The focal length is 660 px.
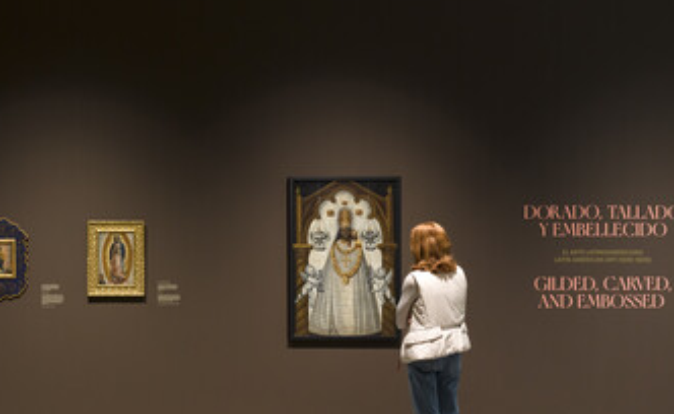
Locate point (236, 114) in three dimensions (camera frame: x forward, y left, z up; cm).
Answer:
(544, 85, 76)

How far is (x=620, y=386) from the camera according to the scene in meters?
5.85

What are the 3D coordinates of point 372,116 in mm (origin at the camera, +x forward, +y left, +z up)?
(5648, -259, 741)

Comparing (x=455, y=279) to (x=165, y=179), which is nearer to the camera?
(x=455, y=279)

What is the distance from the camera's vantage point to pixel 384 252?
5.54 m

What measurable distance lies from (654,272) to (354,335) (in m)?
2.53

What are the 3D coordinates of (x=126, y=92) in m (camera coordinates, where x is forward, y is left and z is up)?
(5.27, 1.74, 0.95)

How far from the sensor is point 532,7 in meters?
5.99

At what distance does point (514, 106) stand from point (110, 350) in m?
3.91

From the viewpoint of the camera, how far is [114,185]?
5.19 meters

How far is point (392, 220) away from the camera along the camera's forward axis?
5.57 m

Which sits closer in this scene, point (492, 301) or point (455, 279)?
point (455, 279)

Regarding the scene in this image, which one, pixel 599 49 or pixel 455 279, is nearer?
pixel 455 279

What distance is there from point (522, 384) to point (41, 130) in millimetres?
4477

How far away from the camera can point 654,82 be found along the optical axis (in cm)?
611

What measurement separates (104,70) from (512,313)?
392 centimetres

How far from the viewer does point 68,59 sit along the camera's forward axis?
519 centimetres

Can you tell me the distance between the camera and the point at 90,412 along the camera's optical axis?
499 cm

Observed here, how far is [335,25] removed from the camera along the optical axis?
5.65m

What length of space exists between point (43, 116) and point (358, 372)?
11.0ft

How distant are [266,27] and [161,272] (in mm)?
2220
